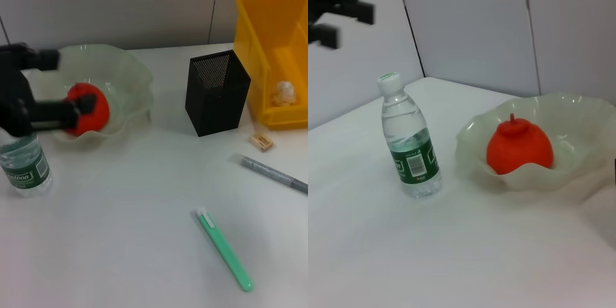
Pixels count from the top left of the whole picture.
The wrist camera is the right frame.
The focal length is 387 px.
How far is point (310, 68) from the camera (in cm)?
90.8
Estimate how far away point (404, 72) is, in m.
1.025
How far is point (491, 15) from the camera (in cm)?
73.5
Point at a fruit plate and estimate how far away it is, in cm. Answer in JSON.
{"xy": [564, 108], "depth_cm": 58.2}
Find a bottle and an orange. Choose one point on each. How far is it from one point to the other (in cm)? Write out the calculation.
Bottle: at (411, 147), depth ~ 51.4 cm
Orange: at (520, 149), depth ~ 51.0 cm
Gap across the image ~ 14.4 cm
Depth gap = 51.4 - 51.0 = 0.4 cm
Distance = sqrt(gap across the image**2 + depth gap**2) = sqrt(14.4**2 + 0.4**2) = 14.4 cm
